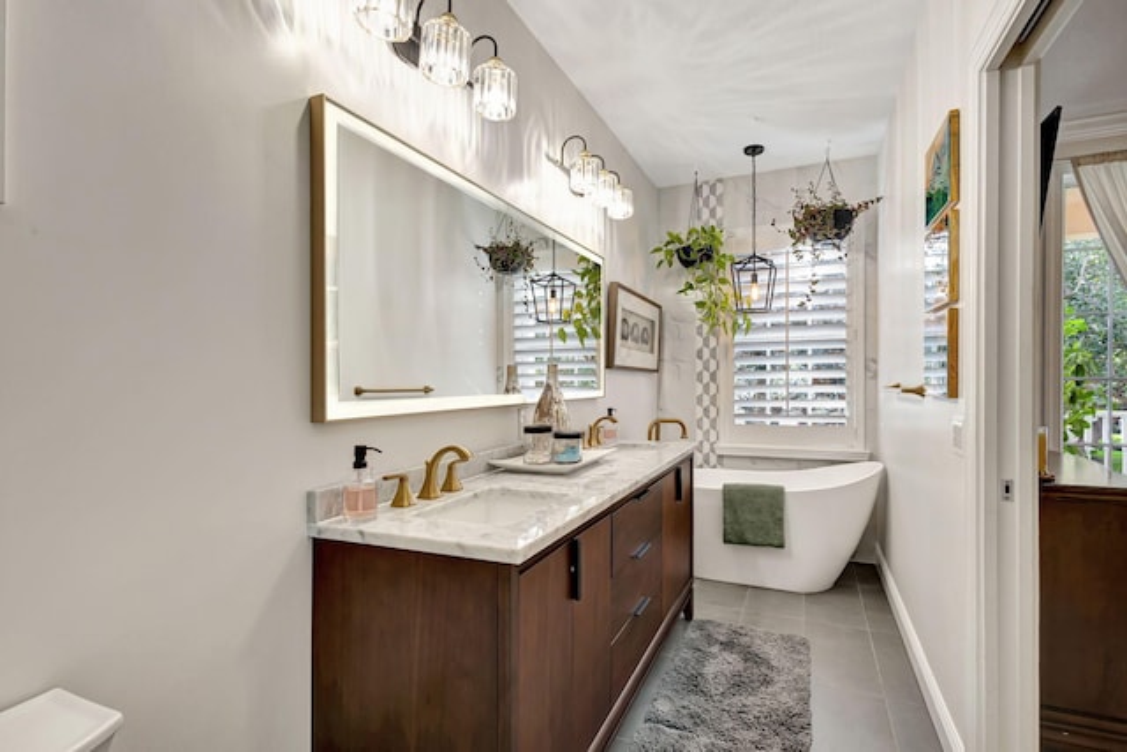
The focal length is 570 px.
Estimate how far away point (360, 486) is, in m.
1.44
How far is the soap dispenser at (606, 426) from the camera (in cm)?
305.8
